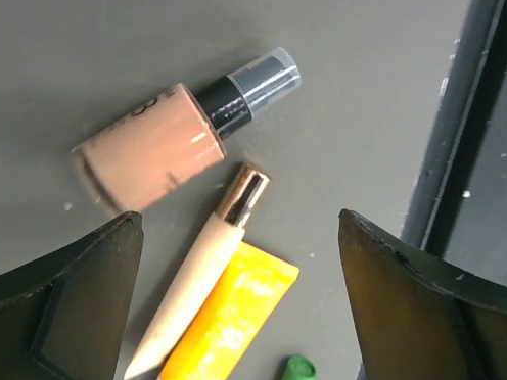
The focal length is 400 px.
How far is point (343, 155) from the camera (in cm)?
21.7
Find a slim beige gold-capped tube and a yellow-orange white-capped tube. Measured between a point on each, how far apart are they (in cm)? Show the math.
Slim beige gold-capped tube: pixel (221, 236), depth ≈ 19.3 cm
Yellow-orange white-capped tube: pixel (255, 281), depth ≈ 21.1 cm
Offset in the image plane ≈ 3.2 cm
Depth offset = 21.1 − 19.3 = 1.8 cm
Total distance = √(offset in the image plane² + depth offset²) = √(3.2² + 1.8²) = 3.7 cm
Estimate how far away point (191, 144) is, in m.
0.152
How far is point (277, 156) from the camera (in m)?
0.205
